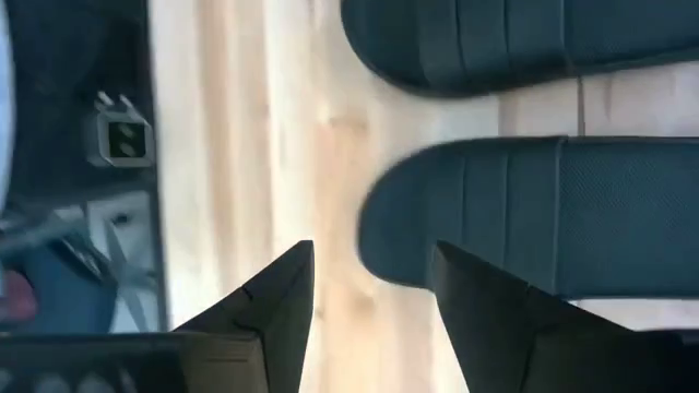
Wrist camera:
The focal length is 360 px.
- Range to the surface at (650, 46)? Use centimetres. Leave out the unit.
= 17.1
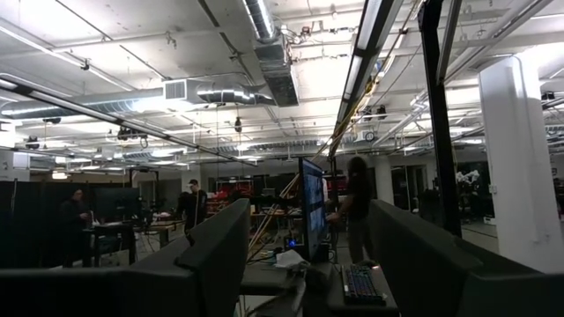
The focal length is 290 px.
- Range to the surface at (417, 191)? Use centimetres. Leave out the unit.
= 529.8
